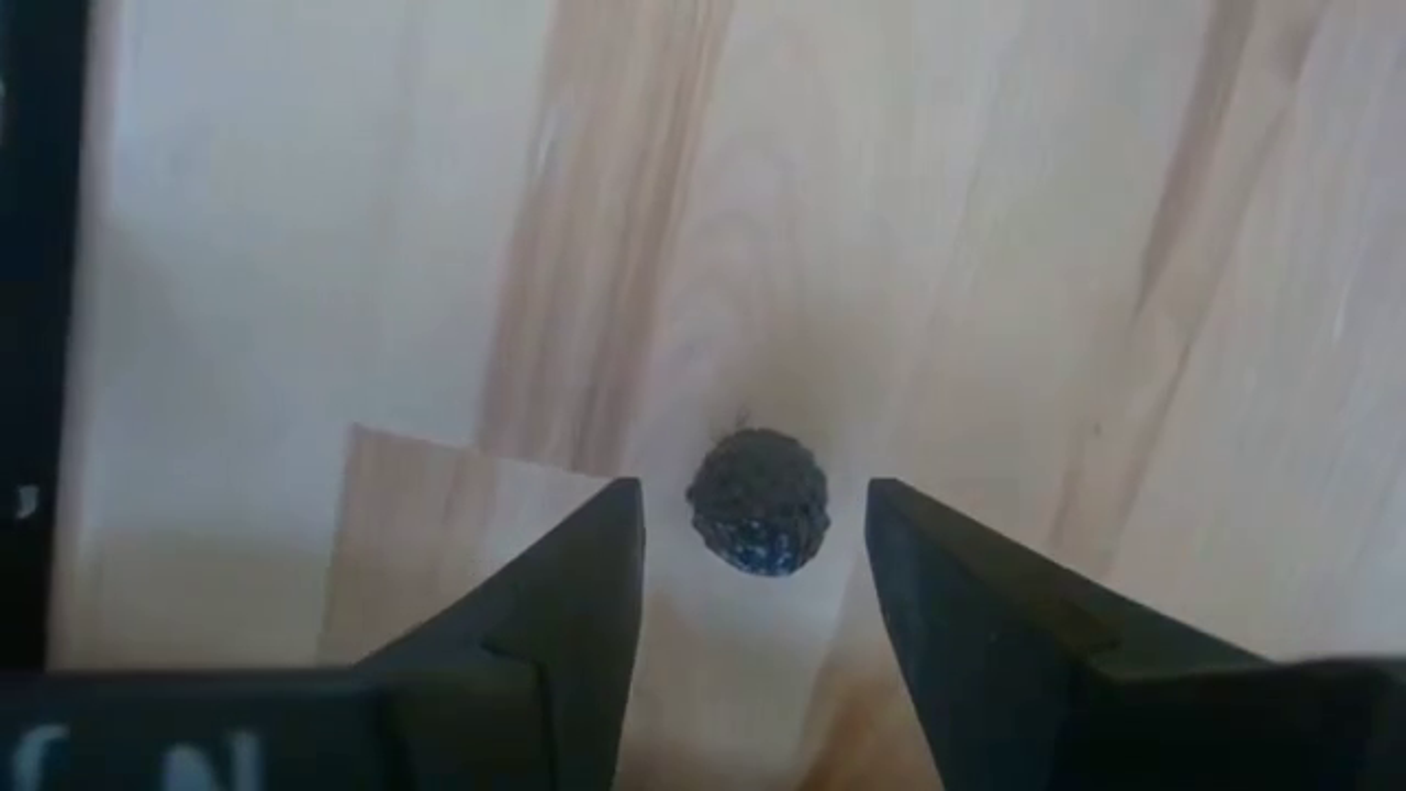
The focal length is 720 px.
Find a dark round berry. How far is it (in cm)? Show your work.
Position in the image: (761, 504)
Edges: (698, 467), (824, 535)
Span in the image = √((824 - 698)² + (535 - 467)²) = 143 px
Real span ≈ 2.4 cm
Distance from the camera = focal length · real span / span in the image = 720 · 2.4 / 143 = 12.1 cm
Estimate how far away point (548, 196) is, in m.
0.115
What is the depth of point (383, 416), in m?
0.122
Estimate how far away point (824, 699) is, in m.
0.136
